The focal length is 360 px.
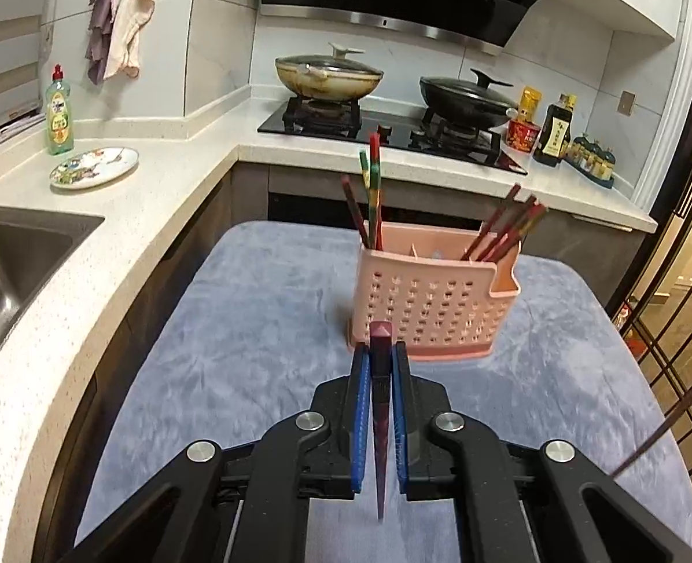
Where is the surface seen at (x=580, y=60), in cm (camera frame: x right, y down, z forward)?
(96.7, -92.4, 104.0)

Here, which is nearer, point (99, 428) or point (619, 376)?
point (99, 428)

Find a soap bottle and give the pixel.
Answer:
[59,112]

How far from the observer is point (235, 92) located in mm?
1027

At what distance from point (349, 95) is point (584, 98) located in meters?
1.097

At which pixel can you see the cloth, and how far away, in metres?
(262, 346), 0.411 metres

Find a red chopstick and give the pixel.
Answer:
(380, 428)

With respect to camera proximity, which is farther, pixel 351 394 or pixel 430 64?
pixel 430 64

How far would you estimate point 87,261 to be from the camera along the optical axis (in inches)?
14.64

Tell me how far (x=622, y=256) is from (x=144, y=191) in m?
1.378

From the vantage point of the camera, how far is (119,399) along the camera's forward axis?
375 mm

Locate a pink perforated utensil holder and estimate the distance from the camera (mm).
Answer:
[430,302], 367 mm

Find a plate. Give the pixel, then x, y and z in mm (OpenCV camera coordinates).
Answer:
(94, 167), at (-522, -217, 567)

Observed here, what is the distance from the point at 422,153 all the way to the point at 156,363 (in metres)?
0.784

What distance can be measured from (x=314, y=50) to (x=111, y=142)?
797 mm

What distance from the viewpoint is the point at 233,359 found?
389 millimetres

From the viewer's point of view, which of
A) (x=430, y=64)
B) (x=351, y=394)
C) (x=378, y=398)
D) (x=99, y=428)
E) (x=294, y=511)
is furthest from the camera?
(x=430, y=64)

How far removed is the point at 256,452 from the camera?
71 millimetres

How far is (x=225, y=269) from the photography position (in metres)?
0.517

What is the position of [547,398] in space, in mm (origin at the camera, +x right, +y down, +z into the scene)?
(245, 150, 374)

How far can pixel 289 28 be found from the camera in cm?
105.0

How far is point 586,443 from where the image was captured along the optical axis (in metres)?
0.318
